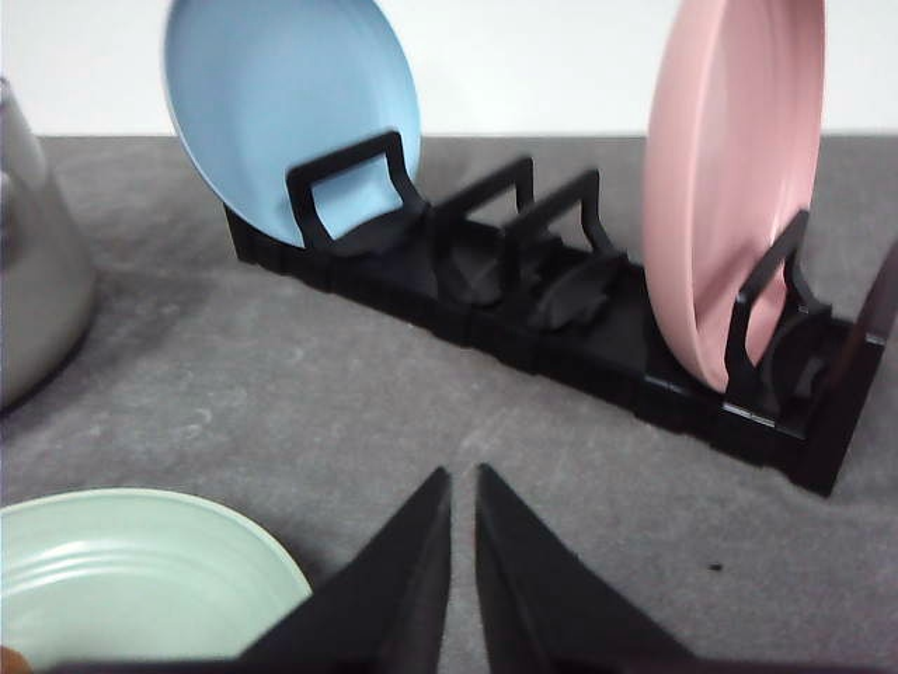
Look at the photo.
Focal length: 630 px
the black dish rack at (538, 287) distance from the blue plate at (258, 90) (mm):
232
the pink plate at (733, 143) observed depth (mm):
332
